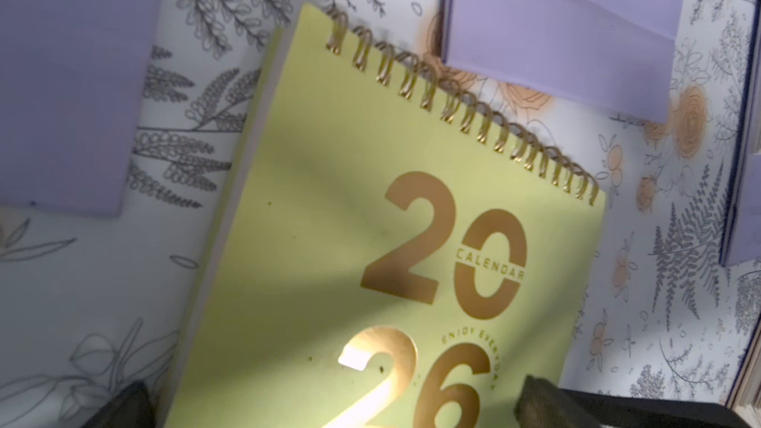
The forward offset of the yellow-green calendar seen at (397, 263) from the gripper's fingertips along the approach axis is 1.2 inches.
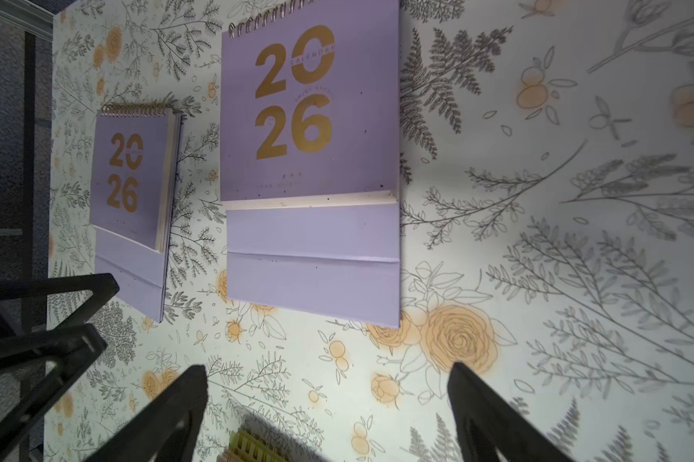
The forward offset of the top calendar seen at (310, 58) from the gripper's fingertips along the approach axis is 6.7 inches.
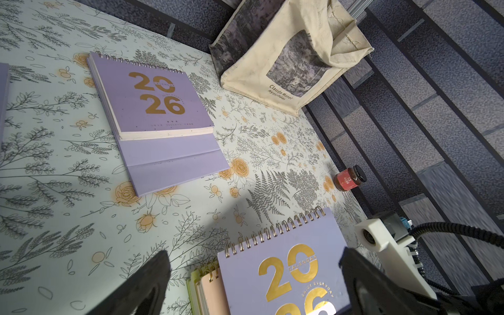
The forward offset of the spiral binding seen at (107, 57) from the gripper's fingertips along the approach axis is 9.6 inches.
